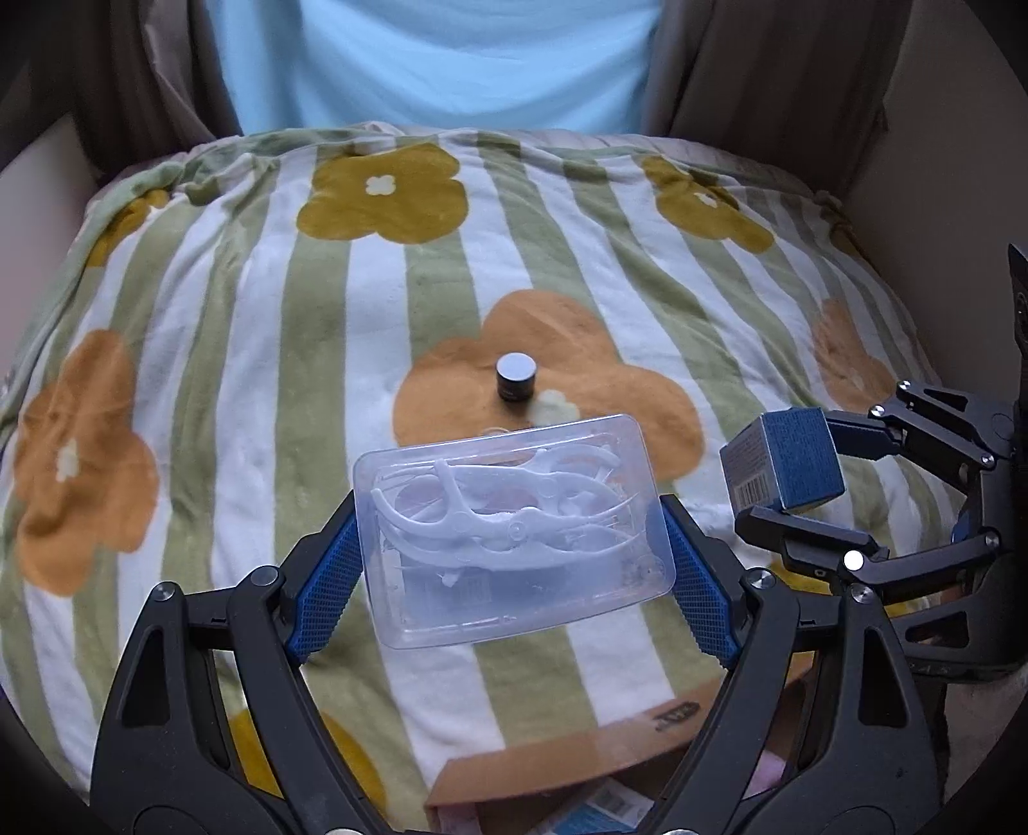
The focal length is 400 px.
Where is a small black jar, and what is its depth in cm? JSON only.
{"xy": [516, 377], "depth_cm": 34.2}
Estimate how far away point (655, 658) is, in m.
0.252
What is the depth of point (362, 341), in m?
0.370
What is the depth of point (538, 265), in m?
0.449
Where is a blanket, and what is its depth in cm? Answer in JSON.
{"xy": [225, 322], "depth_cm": 33.4}
